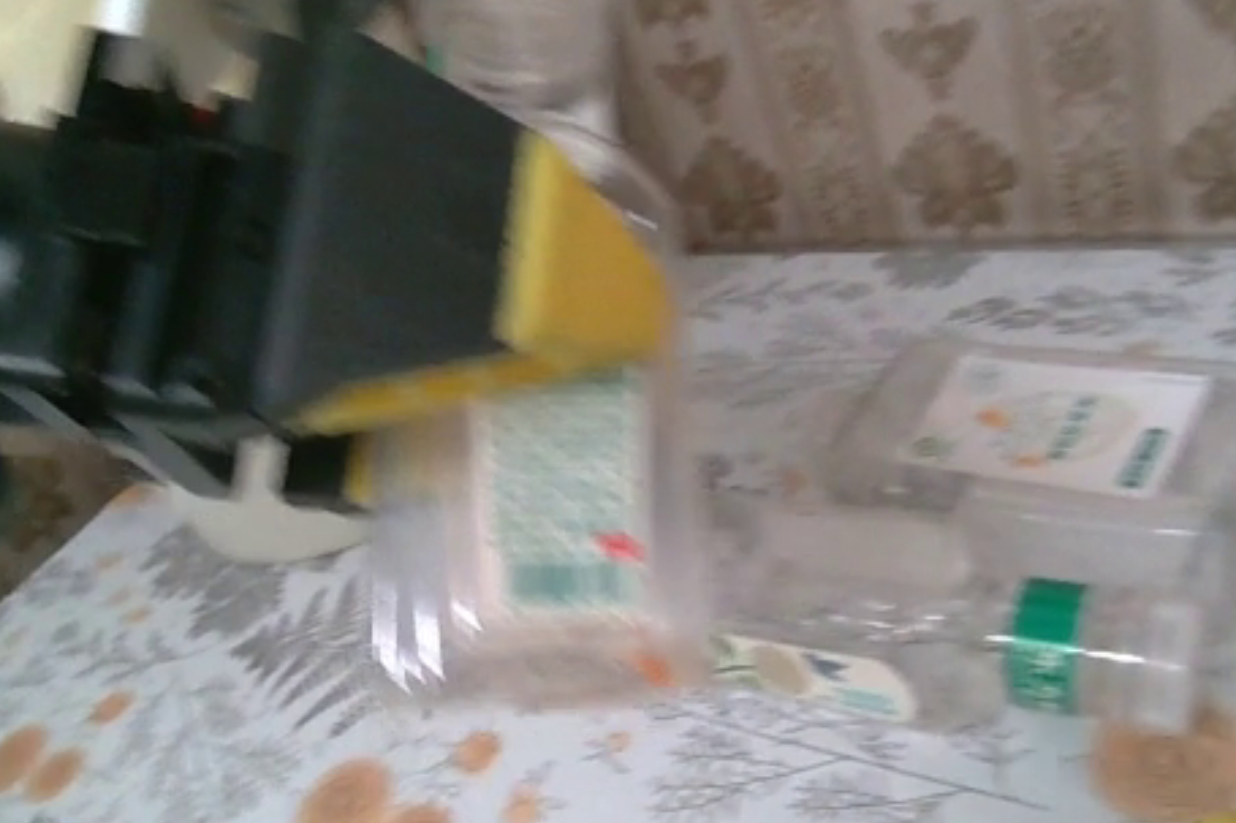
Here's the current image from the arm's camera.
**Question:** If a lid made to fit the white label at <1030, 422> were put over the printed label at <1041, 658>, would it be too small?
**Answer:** no

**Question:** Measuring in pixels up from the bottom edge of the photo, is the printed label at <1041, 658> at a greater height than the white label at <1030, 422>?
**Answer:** no

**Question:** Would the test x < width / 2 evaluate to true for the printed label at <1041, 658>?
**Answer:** no

